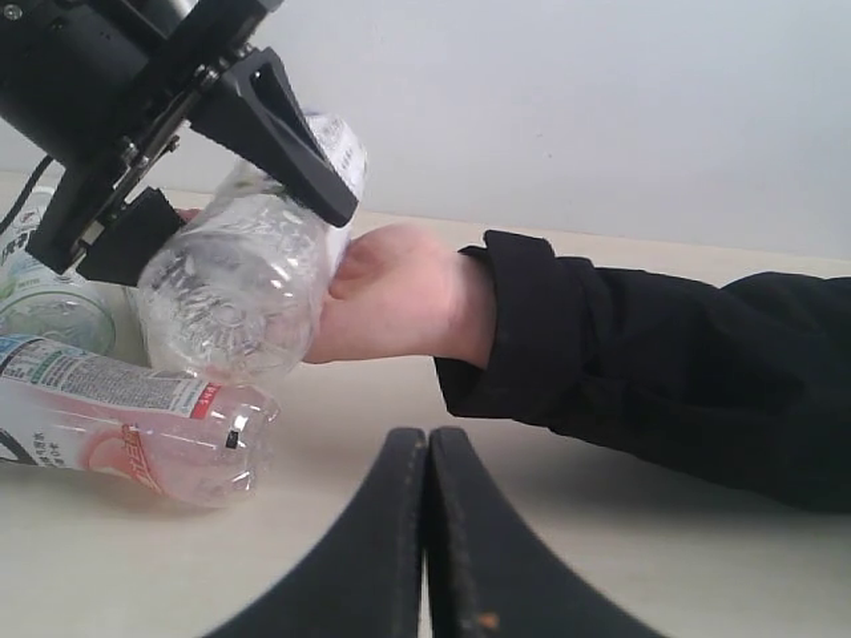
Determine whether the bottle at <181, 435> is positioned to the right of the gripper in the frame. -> no
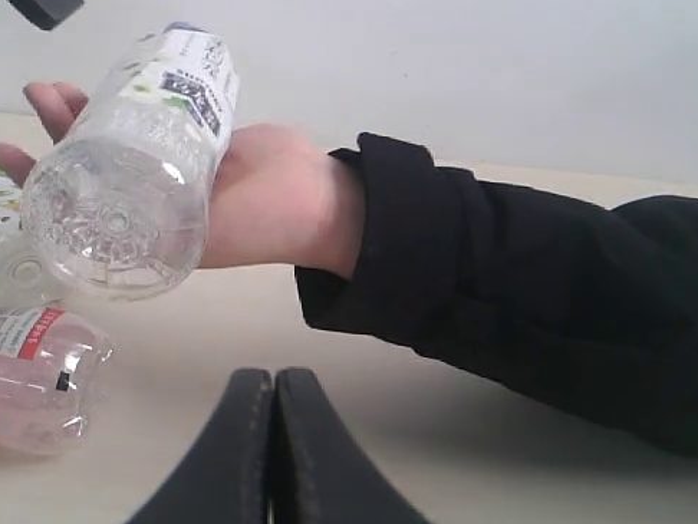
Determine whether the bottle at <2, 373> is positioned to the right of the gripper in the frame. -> no
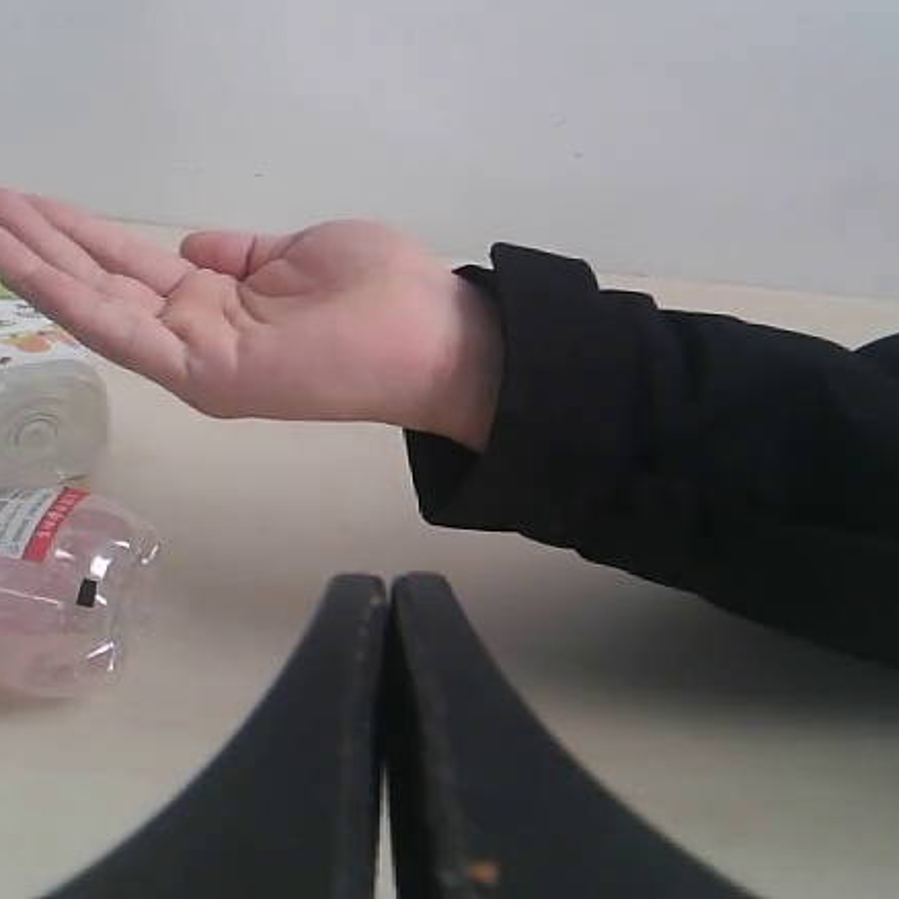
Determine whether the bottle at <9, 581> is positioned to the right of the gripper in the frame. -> no
